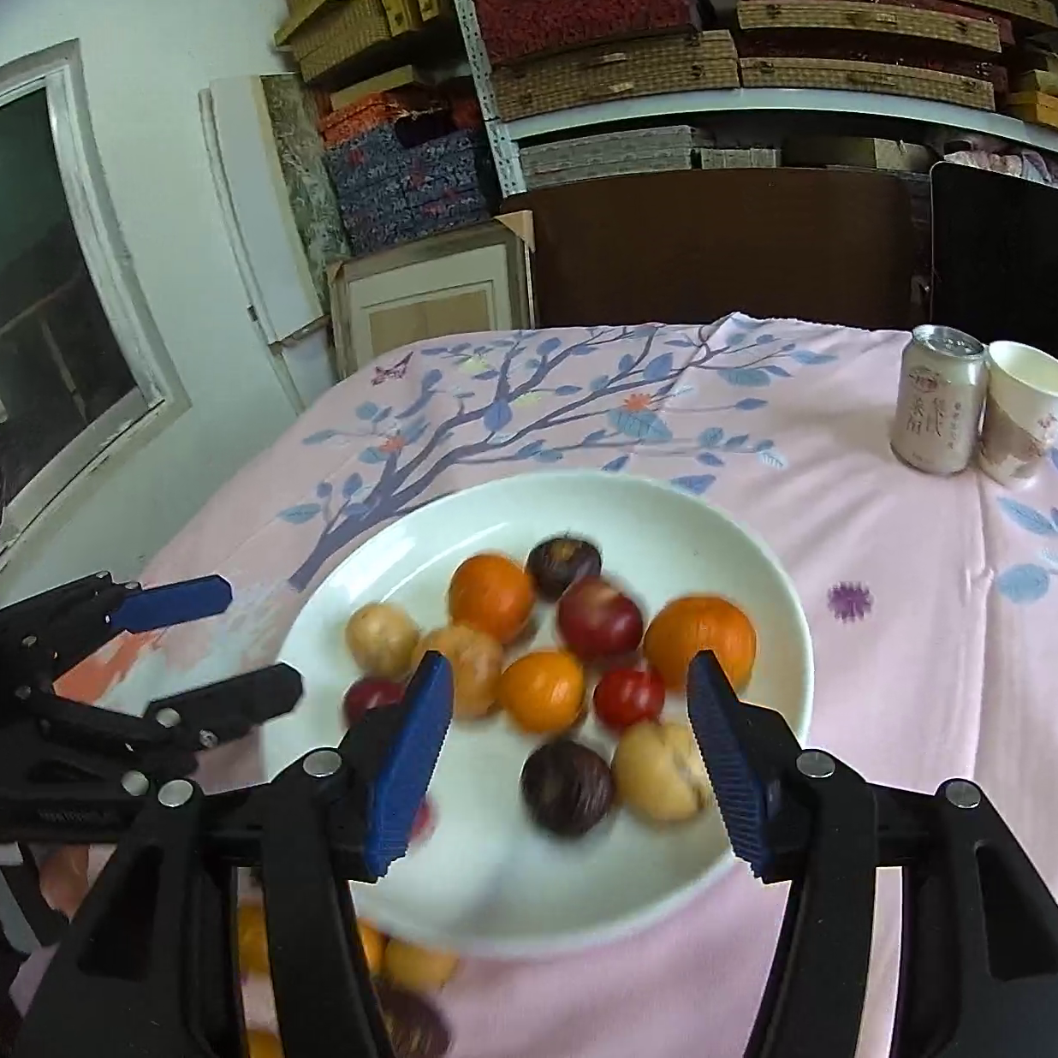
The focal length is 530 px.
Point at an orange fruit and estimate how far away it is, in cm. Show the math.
Position in the image: (695, 623)
Edges: (644, 642), (757, 643)
Size in the image = sqrt((757 - 644)^2 + (643 - 642)^2) = 113 px
Physical size: about 4.6 cm
Distance = focal length * physical size / size in the image = 530 * 4.6 / 113 = 21.6 cm
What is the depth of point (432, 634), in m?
0.228
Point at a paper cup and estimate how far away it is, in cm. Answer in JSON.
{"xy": [1013, 425], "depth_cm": 24.6}
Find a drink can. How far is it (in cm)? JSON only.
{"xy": [942, 383], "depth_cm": 26.2}
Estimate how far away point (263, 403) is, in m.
1.261
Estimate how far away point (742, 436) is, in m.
0.370
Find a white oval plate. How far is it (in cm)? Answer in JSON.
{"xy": [490, 886], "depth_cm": 16.9}
